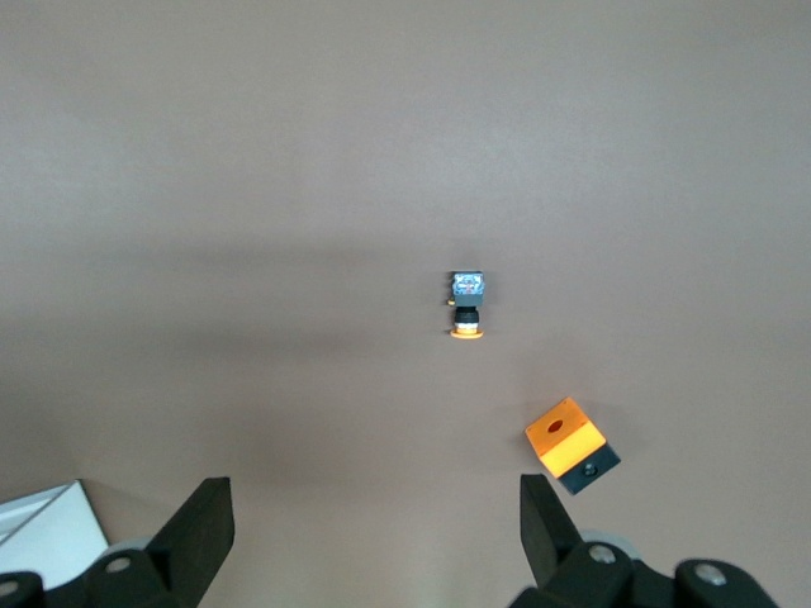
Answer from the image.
### How far forward is the orange block, measured from the fingertips along where the gripper points, in centimeters?
About 37.9 cm

### How far is the orange block laterally from where the fingertips are, in centimeters?
19.2 cm to the right

